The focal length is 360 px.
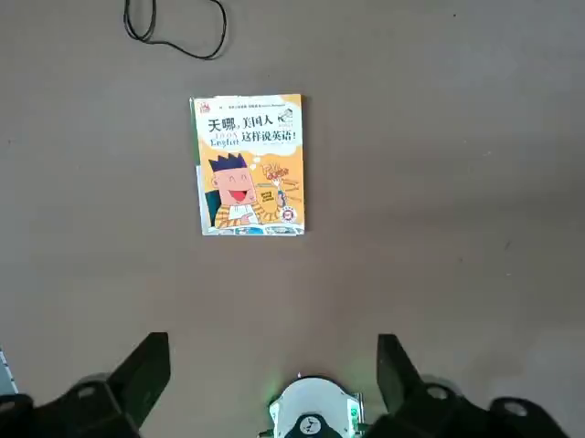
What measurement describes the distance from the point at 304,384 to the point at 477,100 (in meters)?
0.623

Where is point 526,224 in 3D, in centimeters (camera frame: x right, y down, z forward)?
(41.6, 0.2, 62.9)

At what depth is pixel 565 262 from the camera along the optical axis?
644 mm

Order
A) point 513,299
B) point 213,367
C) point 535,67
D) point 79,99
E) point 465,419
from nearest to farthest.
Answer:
point 465,419 → point 535,67 → point 79,99 → point 513,299 → point 213,367

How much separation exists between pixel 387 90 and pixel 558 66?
26.8 centimetres

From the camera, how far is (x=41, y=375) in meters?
0.781

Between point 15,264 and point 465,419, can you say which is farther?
point 15,264

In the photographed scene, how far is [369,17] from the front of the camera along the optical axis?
551mm

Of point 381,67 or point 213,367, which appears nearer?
point 381,67

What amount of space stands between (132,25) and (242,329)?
1.915 ft

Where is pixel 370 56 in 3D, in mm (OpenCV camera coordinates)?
(123, -270, 566)

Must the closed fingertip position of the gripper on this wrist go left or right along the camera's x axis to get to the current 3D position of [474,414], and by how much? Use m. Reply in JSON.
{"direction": "right", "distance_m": 0.057}

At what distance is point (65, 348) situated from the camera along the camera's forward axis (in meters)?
0.757

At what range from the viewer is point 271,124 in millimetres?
577

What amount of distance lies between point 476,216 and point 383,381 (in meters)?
0.586

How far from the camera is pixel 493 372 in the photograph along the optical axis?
719 mm

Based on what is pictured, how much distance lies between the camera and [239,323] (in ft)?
2.352

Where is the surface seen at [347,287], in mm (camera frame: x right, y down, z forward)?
(103, 123, 682)

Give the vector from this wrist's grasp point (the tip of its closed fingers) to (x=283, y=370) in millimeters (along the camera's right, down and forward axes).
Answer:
(-13, 257, 587)

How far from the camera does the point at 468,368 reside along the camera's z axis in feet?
2.358

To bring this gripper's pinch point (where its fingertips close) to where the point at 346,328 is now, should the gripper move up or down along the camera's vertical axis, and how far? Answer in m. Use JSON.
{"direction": "down", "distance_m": 0.157}

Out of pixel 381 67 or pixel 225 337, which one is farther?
pixel 225 337

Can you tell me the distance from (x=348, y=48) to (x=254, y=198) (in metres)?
0.289

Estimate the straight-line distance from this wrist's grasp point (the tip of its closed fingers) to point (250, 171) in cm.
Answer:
47.6

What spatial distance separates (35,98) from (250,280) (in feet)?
1.642

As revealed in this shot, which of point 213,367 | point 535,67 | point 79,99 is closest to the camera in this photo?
point 535,67

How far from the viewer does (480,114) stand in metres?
0.582
